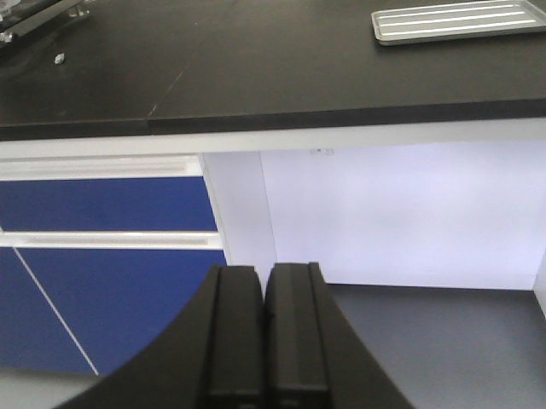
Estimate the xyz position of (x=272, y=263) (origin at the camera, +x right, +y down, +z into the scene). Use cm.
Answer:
(2.4, 20.2, 108.9)

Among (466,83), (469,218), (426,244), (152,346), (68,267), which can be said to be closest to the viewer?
(152,346)

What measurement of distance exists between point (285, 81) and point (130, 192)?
0.29 m

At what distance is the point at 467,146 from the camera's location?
2.891 feet

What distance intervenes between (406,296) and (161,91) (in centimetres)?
83.3

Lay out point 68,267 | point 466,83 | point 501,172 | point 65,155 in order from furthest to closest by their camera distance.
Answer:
point 501,172 > point 68,267 > point 65,155 > point 466,83

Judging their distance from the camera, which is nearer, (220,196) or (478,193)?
(220,196)

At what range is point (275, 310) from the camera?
0.10 metres

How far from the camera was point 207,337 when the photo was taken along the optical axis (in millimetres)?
85

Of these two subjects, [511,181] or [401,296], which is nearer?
[511,181]

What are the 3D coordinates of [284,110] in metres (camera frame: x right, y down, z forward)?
(0.025, -0.090, 0.502)

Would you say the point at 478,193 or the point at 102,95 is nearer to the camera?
the point at 102,95

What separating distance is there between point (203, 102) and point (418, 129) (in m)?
0.27

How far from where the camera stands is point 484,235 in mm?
1001

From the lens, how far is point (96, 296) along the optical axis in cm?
83.8

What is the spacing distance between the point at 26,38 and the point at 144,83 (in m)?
0.44

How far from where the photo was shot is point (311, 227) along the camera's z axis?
3.518 feet

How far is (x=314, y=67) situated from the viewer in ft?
1.94

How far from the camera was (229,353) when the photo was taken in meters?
0.09

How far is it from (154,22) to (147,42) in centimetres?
15.3

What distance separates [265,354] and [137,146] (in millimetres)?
535

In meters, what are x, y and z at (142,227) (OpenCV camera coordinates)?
(-0.201, 0.069, 0.699)

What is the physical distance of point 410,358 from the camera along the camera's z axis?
97.0 centimetres
